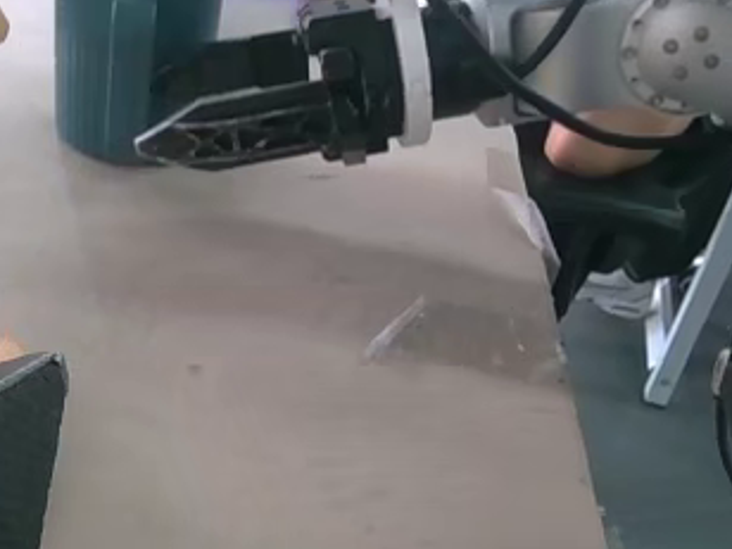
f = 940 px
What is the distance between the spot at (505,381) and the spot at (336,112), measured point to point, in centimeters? about 11.9 cm
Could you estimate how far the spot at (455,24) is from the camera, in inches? about 14.3 in
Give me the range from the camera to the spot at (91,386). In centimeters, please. about 29.2 cm
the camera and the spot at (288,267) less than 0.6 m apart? yes
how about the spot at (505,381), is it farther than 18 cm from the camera yes
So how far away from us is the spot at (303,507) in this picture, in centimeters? about 26.3 cm
